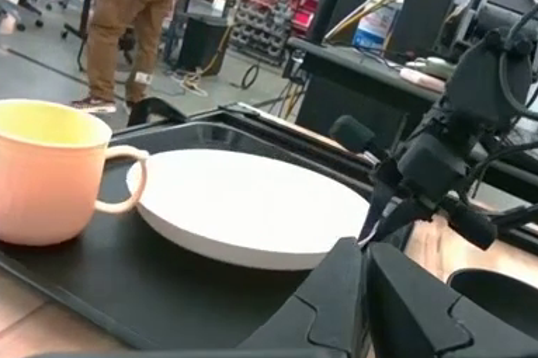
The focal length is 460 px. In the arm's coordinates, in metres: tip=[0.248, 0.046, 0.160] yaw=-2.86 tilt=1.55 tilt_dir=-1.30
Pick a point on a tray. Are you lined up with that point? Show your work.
Tray: pixel (151, 289)
Spot straight below the gripper: below the picture
Error right in the picture ≈ -0.088 m
Error up in the picture ≈ 0.203 m
Picture right, in the arm's axes = (cos(yaw), sin(yaw)) = (cos(-2.86), sin(-2.86)) = (-0.961, -0.278)
Picture up, in the arm's axes = (-sin(yaw), cos(yaw)) = (0.278, -0.961)
Move = error right * picture right + error up * picture up = -0.088 * (-0.961, -0.278) + 0.203 * (0.278, -0.961) = (0.141, -0.171) m
Target = tip + move = (0.248, 0.046) + (0.141, -0.171) = (0.389, -0.125) m
Length of the move = sqrt(0.141^2 + (-0.171)^2) = 0.222 m
Lined up (within 0.02 m)? 0.222 >= 0.02, so no
